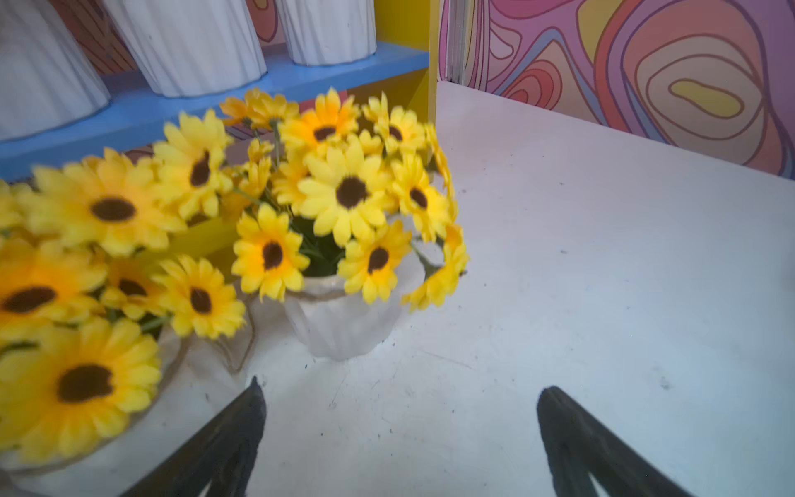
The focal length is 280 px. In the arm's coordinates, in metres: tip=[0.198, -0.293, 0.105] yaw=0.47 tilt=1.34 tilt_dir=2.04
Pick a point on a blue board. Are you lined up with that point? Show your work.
Blue board: at (125, 126)
Spot straight below the gripper: (403, 479)
Offset right in the image ≈ -0.174 m
Offset up in the image ≈ 0.142 m
Image right, in the arm's axes = (cos(yaw), sin(yaw)) = (cos(0.47), sin(0.47)) = (0.892, 0.453)
Image up, in the arm's axes = (-sin(yaw), cos(yaw)) = (-0.453, 0.892)
Move = offset right · image right + offset up · image up = -0.174 · (0.892, 0.453) + 0.142 · (-0.453, 0.892) = (-0.220, 0.048) m
New position = tip + move = (0.198, -0.293) + (-0.220, 0.048) = (-0.022, -0.245) m
Length of the move = √((-0.220)² + 0.048²) = 0.225 m
Lined up (within 0.02 m)? 0.225 ≥ 0.02, so no
